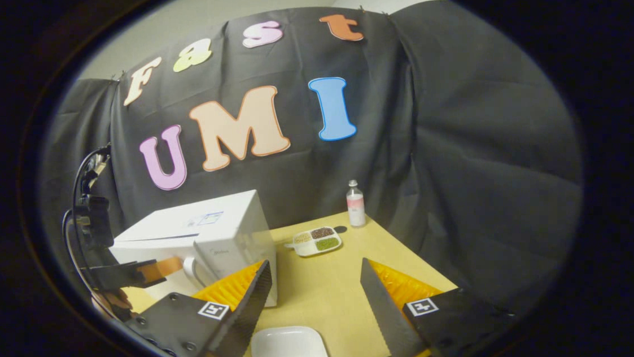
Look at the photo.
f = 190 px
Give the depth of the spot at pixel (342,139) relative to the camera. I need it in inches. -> 27.2 inches
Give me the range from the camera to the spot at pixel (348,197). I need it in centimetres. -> 60.9 centimetres
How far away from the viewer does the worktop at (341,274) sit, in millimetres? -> 405 millimetres
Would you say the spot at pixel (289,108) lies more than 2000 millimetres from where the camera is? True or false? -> false
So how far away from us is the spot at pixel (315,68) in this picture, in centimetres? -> 59.3 centimetres
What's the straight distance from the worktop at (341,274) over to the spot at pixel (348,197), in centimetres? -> 29.3 centimetres
